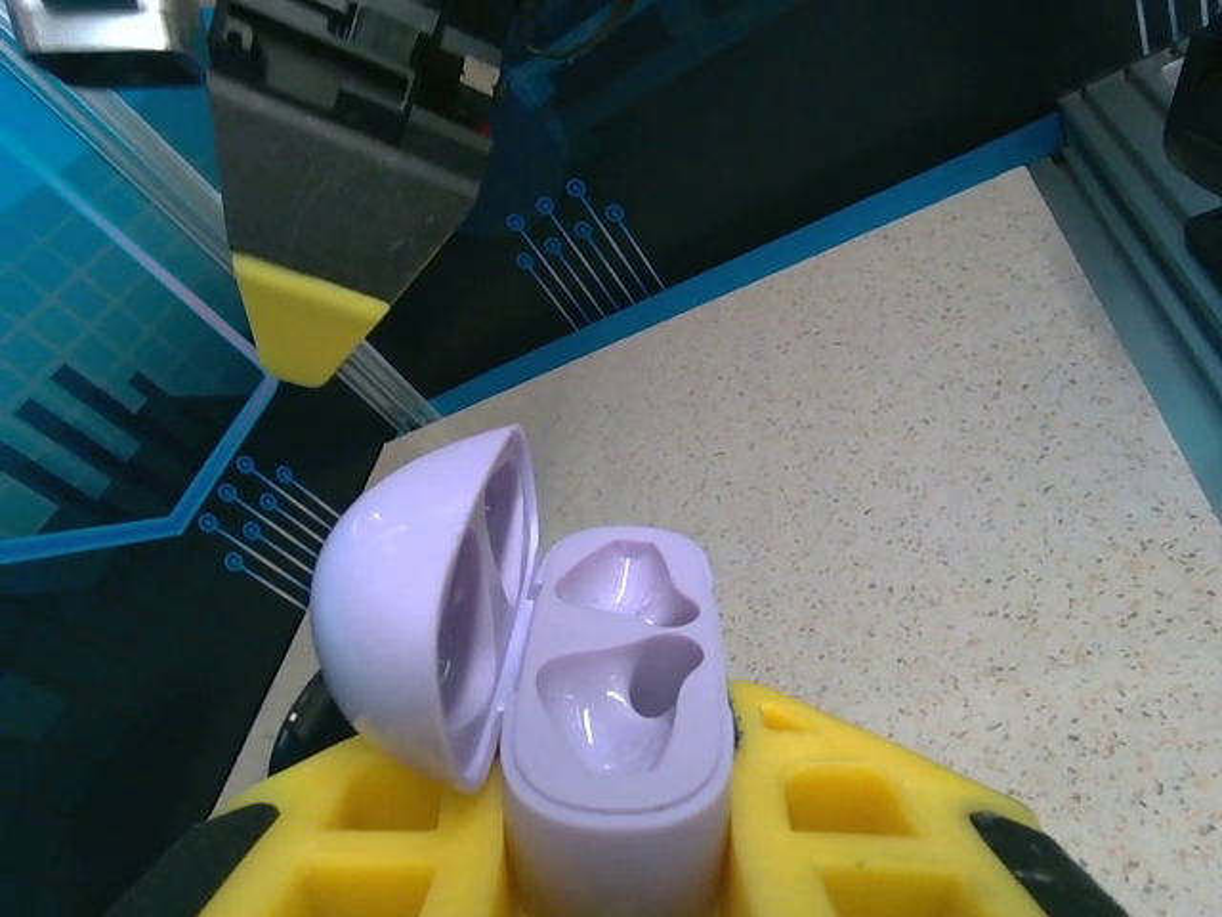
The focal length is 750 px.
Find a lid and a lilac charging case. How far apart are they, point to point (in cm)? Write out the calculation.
Lid: at (422, 602), depth ≈ 5.9 cm
Lilac charging case: at (579, 663), depth ≈ 7.1 cm
Difference across the image ≈ 1.4 cm
Depth difference = 7.1 - 5.9 = 1.2 cm
Straight-line distance = √(difference across the image² + depth difference²) = √(1.4² + 1.2²) = 1.8 cm
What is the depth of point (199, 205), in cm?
73.5
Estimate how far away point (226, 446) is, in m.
0.718
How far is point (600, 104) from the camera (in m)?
0.637
